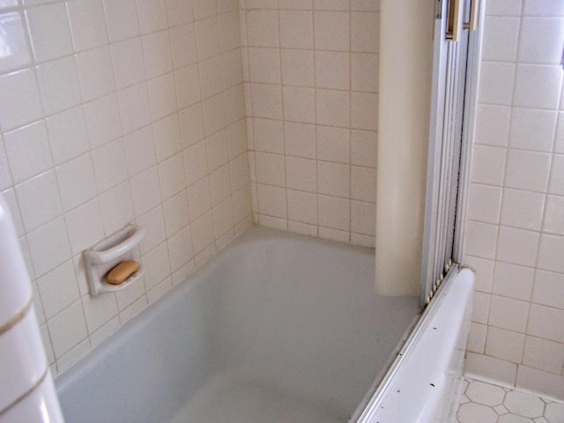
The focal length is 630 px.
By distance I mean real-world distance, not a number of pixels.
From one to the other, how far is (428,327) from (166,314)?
2.33 feet

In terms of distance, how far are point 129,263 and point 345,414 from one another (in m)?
0.79

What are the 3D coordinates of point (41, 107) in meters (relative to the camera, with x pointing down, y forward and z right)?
(-0.22, 1.32, -0.50)

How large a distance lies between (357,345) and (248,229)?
0.53 metres

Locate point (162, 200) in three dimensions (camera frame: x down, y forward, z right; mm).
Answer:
(-30, 1714, -323)

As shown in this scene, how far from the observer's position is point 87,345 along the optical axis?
155cm

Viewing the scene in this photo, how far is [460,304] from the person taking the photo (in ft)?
5.29

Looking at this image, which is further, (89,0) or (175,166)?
(175,166)

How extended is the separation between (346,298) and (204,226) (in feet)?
1.60

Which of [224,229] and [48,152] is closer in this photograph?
[48,152]

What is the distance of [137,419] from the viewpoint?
66.0 inches

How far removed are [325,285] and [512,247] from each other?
22.3 inches

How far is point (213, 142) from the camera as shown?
1.88 meters

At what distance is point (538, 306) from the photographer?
1739 mm

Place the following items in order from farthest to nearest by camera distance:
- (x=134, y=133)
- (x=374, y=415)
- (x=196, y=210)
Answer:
(x=196, y=210), (x=134, y=133), (x=374, y=415)

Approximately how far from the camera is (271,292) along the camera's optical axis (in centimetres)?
202

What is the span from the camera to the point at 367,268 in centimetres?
191

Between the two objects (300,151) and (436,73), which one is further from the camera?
(300,151)

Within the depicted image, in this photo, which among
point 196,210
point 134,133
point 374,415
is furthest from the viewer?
point 196,210

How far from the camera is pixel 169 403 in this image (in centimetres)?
180

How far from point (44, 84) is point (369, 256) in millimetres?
1051

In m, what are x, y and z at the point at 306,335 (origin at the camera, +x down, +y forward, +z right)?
(0.39, 1.99, 0.08)

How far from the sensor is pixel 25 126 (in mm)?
1290
